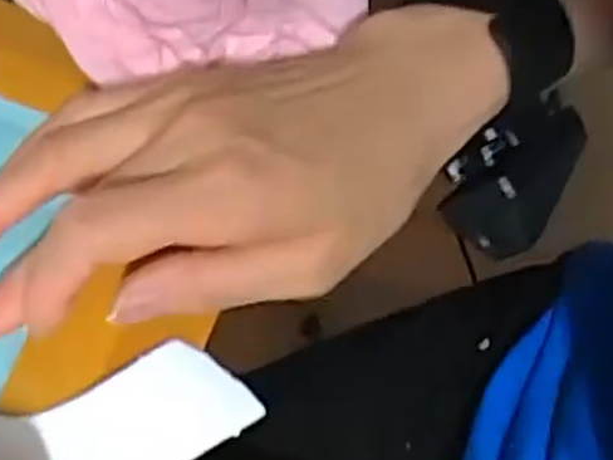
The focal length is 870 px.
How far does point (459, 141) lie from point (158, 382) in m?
0.127

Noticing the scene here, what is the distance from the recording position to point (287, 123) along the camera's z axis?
0.259 meters

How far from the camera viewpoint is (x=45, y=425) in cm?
27.5

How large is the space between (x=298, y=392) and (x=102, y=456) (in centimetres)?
20.5

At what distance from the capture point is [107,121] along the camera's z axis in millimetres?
271

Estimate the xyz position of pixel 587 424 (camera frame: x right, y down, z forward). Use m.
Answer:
(0.122, 0.084, 0.396)

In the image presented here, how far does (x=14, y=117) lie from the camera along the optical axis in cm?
31.9

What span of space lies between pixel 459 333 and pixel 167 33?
237 millimetres

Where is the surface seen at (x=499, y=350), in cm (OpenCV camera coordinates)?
(10.0, 6.2, 46.6)

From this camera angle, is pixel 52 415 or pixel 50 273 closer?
pixel 50 273

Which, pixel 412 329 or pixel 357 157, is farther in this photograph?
pixel 412 329

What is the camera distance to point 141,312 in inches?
10.65

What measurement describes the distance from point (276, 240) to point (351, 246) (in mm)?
25

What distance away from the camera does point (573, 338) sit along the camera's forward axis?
41.9 centimetres

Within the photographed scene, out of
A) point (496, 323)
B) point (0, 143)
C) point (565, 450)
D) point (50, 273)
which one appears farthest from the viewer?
point (496, 323)

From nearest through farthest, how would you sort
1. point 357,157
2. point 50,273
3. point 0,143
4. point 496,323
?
point 50,273, point 357,157, point 0,143, point 496,323

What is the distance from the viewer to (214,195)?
0.788 feet

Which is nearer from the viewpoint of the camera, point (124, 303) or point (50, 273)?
point (50, 273)

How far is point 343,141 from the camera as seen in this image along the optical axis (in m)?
0.261

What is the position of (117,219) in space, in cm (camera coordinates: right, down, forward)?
(-5.1, -0.3, 23.4)

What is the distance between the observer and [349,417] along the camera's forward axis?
1.519 feet

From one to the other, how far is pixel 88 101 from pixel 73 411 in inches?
3.96

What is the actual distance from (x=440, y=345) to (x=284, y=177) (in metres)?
0.250
